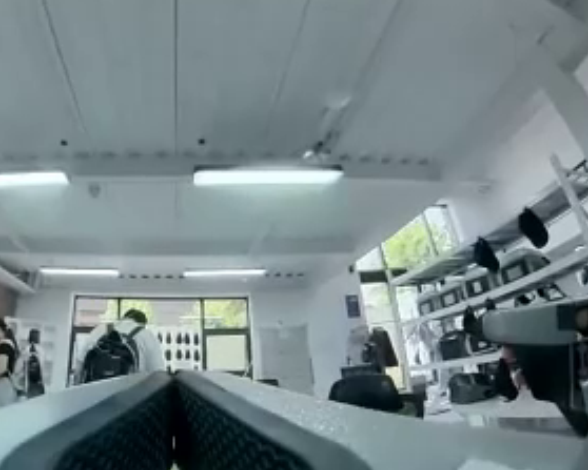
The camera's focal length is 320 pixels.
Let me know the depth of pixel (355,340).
Roughly 6.52 m
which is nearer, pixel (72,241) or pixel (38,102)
Pixel (38,102)
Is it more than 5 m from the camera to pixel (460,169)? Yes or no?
No
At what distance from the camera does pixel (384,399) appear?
Roughly 1.51 m
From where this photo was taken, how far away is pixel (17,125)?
Roughly 1.76 m
